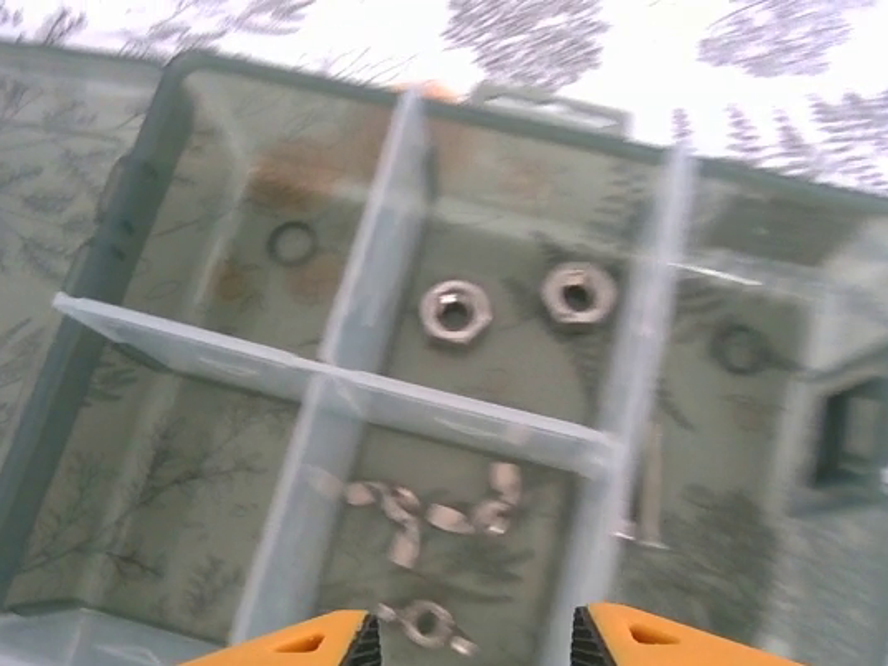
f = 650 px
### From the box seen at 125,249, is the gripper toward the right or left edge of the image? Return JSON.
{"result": "right"}

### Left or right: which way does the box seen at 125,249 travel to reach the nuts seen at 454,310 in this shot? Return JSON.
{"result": "right"}

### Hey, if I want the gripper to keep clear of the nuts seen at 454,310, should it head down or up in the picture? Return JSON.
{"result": "down"}

